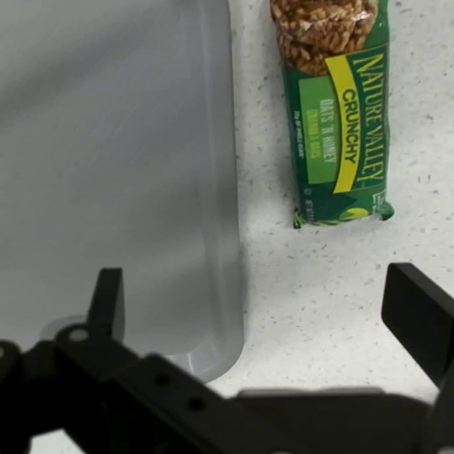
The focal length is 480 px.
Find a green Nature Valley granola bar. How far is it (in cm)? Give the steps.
Location: (331, 27)
Opposite edges: (288, 112), (387, 108)
Span in pixels = sqrt((387 - 288)^2 + (112 - 108)^2) = 99 px
True span: about 4.1 cm
Depth = focal length * true span / span in pixels = 480 * 4.1 / 99 = 19.9 cm
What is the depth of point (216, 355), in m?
0.33
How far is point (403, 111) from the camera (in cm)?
22.9
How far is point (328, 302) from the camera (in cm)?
30.7
